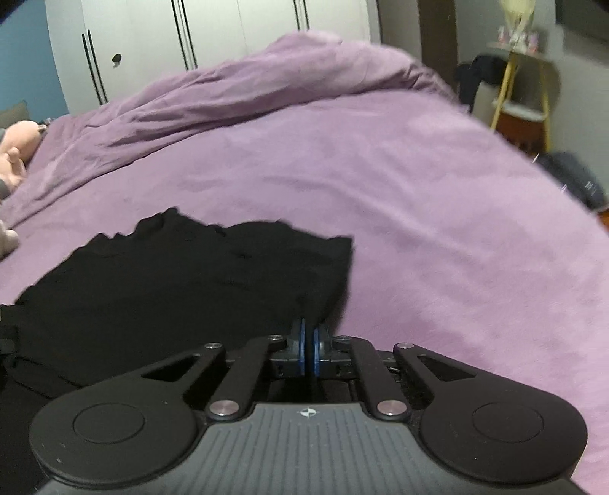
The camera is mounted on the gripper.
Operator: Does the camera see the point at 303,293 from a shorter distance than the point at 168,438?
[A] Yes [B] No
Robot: B
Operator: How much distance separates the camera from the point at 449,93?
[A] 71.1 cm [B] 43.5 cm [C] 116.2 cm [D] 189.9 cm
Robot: A
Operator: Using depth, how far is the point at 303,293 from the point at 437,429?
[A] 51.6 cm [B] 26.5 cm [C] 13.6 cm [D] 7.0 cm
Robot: C
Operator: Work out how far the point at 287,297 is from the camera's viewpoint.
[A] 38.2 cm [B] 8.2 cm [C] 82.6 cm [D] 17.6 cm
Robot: D
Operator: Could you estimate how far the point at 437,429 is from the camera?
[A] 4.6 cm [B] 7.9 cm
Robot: A
